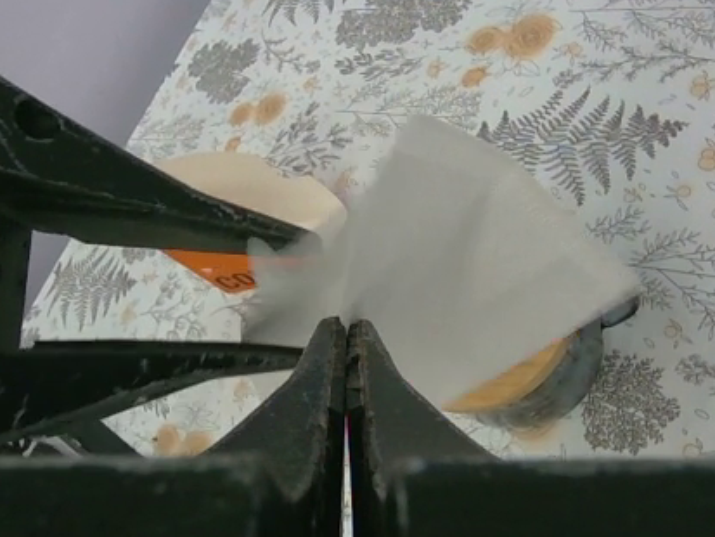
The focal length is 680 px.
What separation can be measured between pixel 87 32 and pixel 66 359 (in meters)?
0.816

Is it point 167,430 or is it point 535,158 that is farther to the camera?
point 167,430

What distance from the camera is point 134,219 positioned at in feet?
0.489

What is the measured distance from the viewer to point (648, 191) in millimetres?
457

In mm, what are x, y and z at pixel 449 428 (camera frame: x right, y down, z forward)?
(12, 21, 88)

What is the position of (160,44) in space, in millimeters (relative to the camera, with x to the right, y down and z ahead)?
(-267, -304, 910)

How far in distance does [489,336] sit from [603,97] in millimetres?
388

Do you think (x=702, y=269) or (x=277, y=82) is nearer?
(x=702, y=269)

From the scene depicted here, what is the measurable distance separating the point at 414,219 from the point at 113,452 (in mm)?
562

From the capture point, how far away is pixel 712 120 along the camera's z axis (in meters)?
0.453

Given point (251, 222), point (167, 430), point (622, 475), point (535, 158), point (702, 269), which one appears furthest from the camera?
point (167, 430)

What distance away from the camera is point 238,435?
8.7cm

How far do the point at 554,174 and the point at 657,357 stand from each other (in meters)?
0.157

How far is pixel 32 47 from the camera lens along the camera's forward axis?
786 mm

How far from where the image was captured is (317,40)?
715 millimetres

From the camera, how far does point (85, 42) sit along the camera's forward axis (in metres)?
0.832

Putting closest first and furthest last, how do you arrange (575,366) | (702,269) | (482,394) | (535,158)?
(482,394) → (575,366) → (702,269) → (535,158)

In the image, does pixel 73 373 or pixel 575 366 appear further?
pixel 575 366

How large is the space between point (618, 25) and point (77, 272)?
0.619 m

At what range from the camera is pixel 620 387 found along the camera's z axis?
1.371ft

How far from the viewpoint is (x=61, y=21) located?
80.4cm

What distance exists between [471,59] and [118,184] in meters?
0.503

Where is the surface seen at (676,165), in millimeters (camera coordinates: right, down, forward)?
(215, -69, 454)
